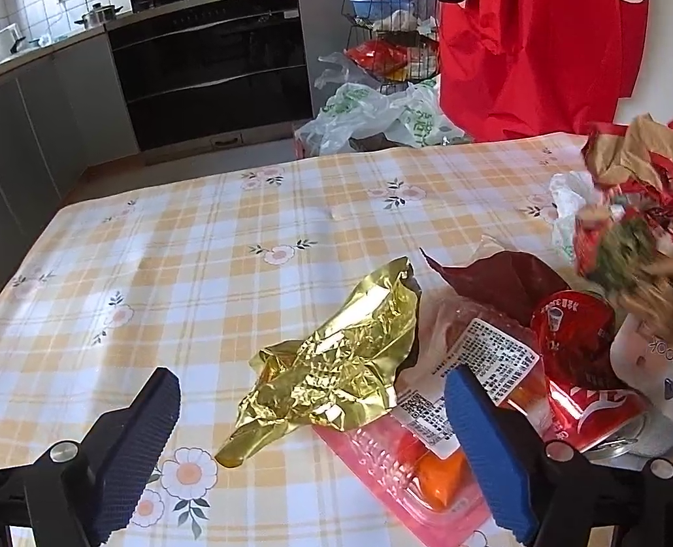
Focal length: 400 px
Query: is the spot at (x=89, y=246) behind the spot at (x=175, y=82) depth-wise
Return a boolean.
Result: false
Query: Compute the depth of the spot at (x=504, y=275) in camera coordinates. A rough figure will do. Reply in plain English.
Result: Seen from the camera, the spot at (x=504, y=275) lies at a depth of 10 inches.
Query: Is the spot at (x=501, y=368) more in the foreground than the spot at (x=29, y=37)? Return a boolean.
Result: true
